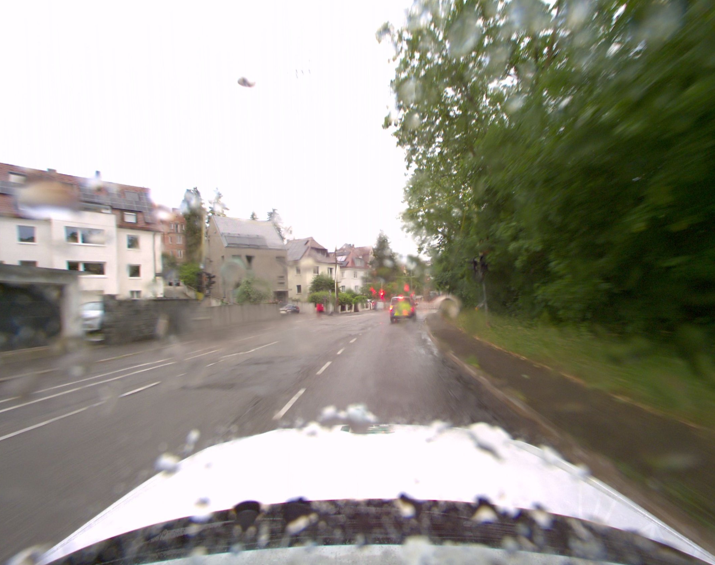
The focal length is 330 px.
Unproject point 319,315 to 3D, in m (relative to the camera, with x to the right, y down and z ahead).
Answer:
(-4.05, 3.60, 35.31)

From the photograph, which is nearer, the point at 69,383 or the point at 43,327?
the point at 69,383

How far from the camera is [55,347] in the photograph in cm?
1143

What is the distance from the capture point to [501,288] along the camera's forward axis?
15.0 meters

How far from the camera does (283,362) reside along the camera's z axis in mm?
8541

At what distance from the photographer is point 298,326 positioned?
2213 centimetres

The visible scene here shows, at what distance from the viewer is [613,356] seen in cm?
538

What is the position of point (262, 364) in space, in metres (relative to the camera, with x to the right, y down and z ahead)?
(-2.38, 2.05, 8.11)

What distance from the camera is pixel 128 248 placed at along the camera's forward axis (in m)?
34.6

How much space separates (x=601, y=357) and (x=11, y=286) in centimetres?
1621

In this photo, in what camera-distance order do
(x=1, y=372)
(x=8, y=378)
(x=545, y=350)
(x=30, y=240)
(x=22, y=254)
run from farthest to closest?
1. (x=30, y=240)
2. (x=22, y=254)
3. (x=1, y=372)
4. (x=8, y=378)
5. (x=545, y=350)

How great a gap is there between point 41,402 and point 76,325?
29.1ft

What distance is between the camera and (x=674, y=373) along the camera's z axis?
3.89 m

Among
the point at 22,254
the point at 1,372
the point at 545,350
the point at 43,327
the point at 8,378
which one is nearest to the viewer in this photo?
the point at 545,350

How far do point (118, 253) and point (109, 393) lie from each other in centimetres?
3454

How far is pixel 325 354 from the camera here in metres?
9.56

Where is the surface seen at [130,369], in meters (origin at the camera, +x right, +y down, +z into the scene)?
(-5.56, 2.12, 8.01)

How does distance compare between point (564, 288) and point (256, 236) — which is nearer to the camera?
point (564, 288)

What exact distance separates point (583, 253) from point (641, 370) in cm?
285

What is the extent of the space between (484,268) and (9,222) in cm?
3867

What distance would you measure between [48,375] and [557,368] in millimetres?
11255

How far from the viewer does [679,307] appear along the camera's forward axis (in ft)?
21.3
